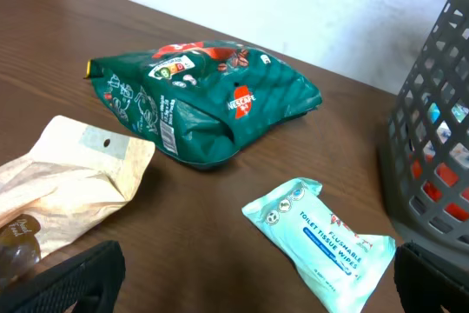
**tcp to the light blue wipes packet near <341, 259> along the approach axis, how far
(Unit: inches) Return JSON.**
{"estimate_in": 3.6}

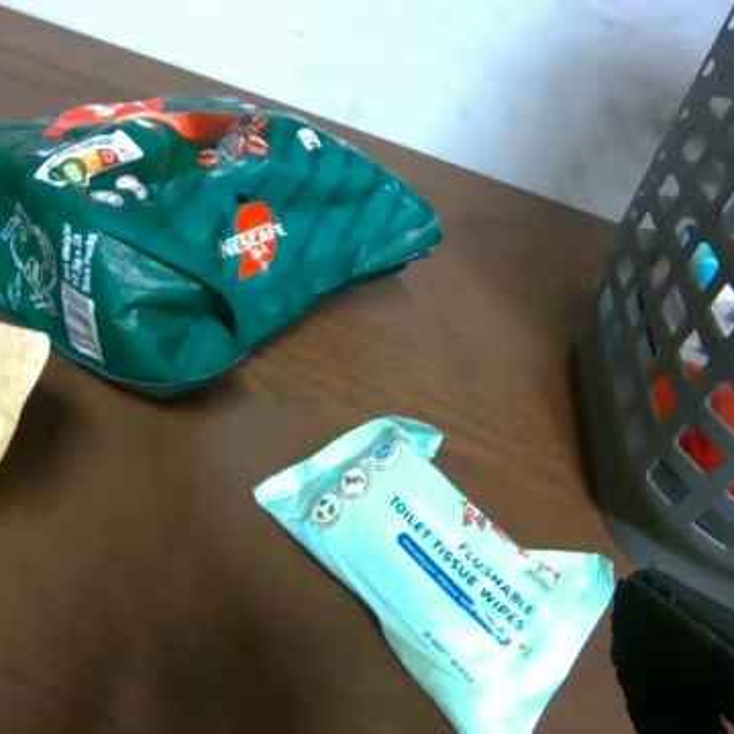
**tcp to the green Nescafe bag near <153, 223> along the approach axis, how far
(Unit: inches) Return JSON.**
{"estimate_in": 8.0}

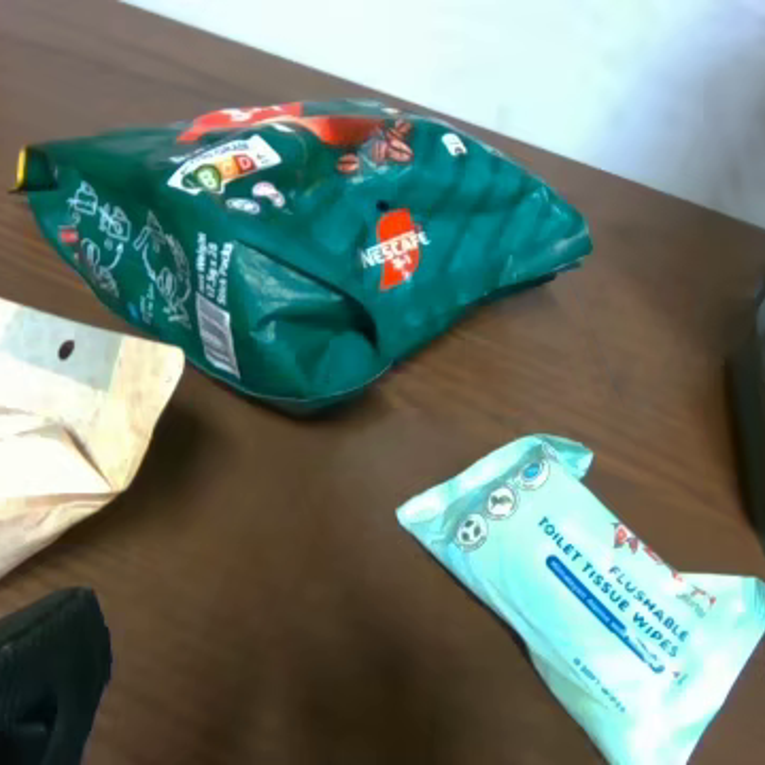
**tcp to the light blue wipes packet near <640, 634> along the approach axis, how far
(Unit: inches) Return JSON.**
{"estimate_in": 3.6}

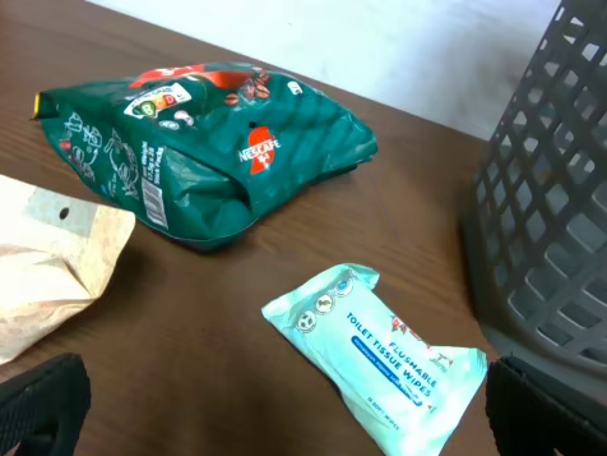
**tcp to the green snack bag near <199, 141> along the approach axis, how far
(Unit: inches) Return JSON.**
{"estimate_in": 8.1}

